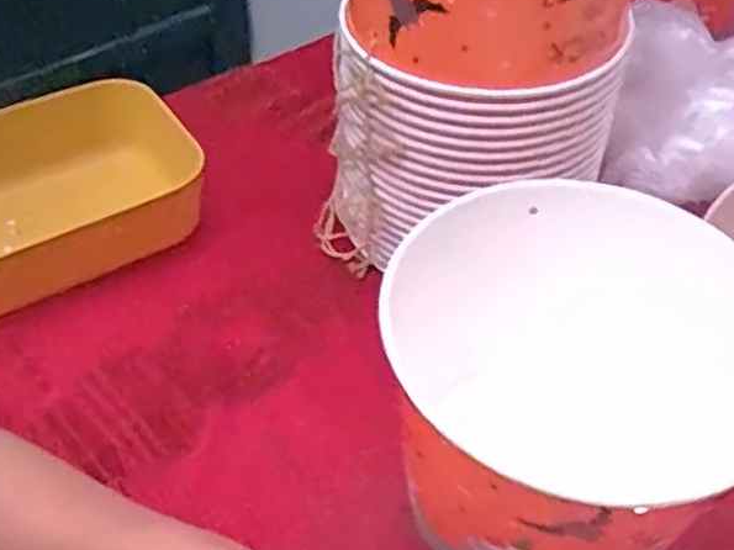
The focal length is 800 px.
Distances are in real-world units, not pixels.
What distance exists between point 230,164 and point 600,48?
31.7cm

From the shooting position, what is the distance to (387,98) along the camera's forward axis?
42.7 cm

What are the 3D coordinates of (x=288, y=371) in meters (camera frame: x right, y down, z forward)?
(-0.047, 0.057, 0.474)

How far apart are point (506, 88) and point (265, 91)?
0.312m

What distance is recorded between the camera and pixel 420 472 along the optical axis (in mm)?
338

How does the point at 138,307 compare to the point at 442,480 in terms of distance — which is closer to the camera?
the point at 442,480

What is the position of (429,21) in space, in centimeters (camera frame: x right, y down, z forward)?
(3.1, -12.4, 38.5)

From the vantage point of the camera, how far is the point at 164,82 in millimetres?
624

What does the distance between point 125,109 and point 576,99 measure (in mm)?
325

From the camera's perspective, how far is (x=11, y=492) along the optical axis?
347mm

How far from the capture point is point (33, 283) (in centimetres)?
48.7

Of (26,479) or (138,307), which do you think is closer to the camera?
(26,479)

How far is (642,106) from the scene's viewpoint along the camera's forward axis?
483 mm

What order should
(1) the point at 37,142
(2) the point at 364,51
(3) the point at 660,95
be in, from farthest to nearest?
1. (1) the point at 37,142
2. (3) the point at 660,95
3. (2) the point at 364,51

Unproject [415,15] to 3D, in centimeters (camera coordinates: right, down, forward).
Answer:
(2.4, -12.8, 38.8)

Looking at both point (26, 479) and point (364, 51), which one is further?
point (364, 51)

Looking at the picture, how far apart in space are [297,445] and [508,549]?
5.94 inches

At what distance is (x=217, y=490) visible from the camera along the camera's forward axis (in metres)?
0.426

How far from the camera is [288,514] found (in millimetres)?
421

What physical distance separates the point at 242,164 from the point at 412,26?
0.267 metres

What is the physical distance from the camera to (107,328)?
19.18 inches

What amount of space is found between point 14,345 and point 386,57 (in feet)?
0.928

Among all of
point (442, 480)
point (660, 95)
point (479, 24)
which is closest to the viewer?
point (442, 480)
